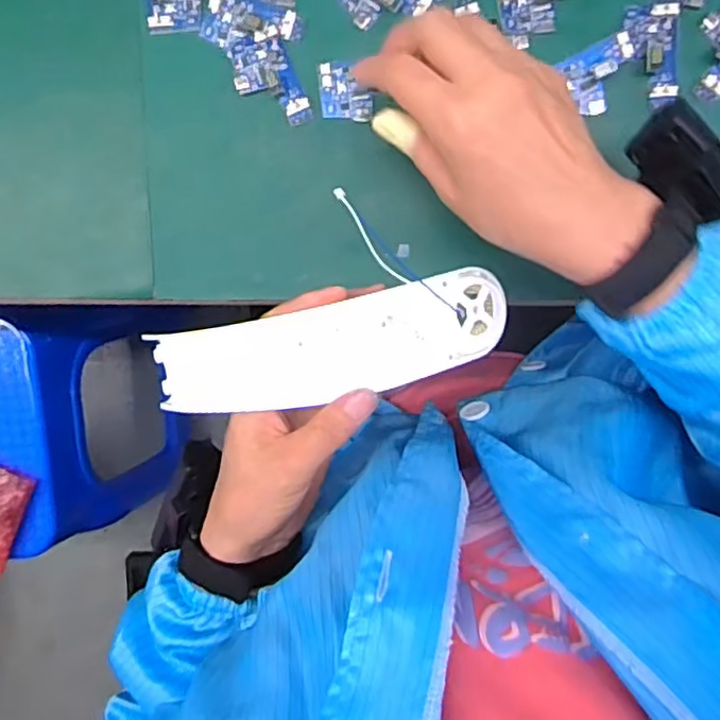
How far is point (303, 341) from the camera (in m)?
0.350
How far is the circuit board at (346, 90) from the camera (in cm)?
40.2
